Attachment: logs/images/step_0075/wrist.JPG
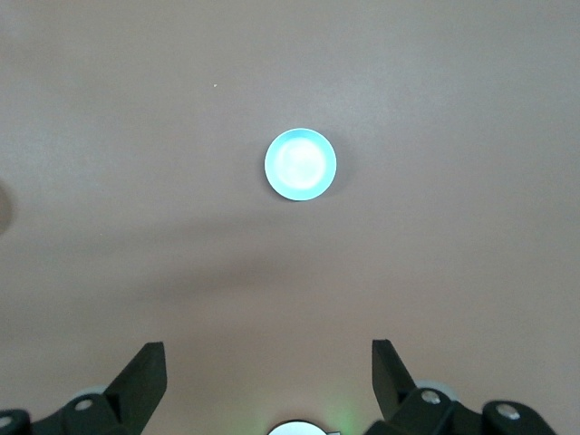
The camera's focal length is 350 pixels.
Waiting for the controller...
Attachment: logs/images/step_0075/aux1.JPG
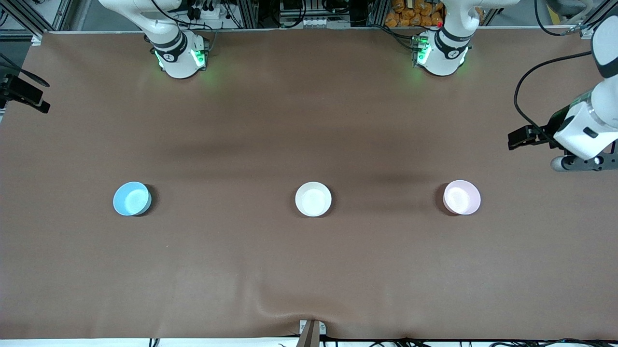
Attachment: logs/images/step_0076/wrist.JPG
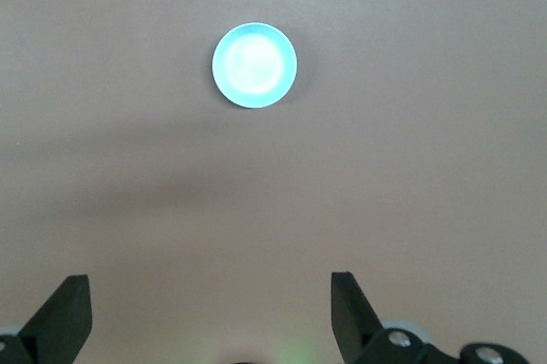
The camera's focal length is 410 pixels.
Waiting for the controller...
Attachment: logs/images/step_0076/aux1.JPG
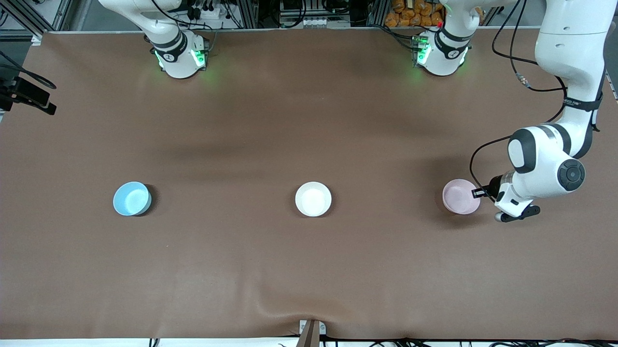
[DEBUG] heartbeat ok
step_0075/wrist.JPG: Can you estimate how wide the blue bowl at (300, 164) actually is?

12.5 cm

